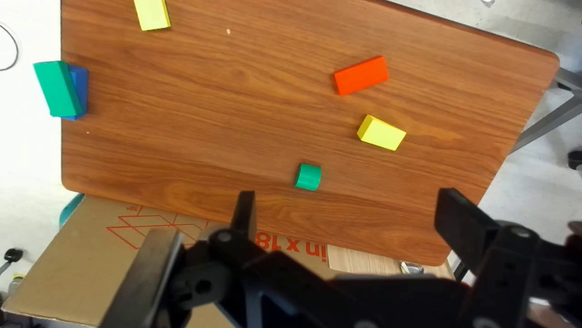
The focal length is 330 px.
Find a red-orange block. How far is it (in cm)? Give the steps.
Location: (362, 75)
Edges: (337, 85), (386, 66)
Apparent size = sqrt((386 - 337)**2 + (85 - 66)**2) = 53 px
Physical size ~ 6.2 cm
Distance from the camera = focal length * physical size / apparent size = 330 * 6.2 / 53 = 38.6 cm
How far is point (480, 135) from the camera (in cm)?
45.1
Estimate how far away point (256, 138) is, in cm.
44.9
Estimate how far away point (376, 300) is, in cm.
8.7
